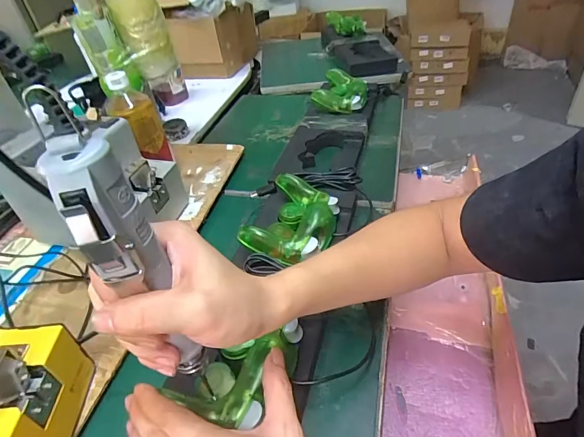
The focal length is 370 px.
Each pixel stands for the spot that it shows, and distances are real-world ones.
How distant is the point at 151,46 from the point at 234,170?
0.258 meters

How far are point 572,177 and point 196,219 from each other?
45.6 centimetres

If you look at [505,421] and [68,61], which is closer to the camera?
[505,421]

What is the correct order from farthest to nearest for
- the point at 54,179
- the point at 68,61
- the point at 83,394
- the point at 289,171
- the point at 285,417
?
the point at 68,61 → the point at 289,171 → the point at 83,394 → the point at 285,417 → the point at 54,179

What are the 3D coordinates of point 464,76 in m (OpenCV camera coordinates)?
(1.102, -0.911, 2.356)

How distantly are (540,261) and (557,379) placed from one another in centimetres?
102.8

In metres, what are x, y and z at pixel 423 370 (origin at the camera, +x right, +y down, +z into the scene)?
(0.164, 0.189, 0.458)

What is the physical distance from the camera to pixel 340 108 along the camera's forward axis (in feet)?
2.403

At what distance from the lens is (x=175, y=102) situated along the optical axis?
3.017 feet

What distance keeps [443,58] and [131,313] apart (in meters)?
2.502

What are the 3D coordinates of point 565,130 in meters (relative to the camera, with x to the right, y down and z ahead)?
(1.595, -0.515, 2.142)

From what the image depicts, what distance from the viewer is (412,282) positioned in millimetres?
371

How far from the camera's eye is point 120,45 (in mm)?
615

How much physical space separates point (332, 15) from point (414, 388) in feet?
3.625

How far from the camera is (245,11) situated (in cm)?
101.9

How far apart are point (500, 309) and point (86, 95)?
0.969 metres

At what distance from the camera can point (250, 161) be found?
706 millimetres

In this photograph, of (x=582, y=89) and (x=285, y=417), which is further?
(x=582, y=89)

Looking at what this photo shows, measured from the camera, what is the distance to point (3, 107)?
824mm

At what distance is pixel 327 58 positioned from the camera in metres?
1.077

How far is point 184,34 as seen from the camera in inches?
36.94

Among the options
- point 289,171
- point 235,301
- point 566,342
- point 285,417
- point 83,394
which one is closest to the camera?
point 235,301

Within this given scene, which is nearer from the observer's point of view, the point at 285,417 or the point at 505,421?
the point at 285,417
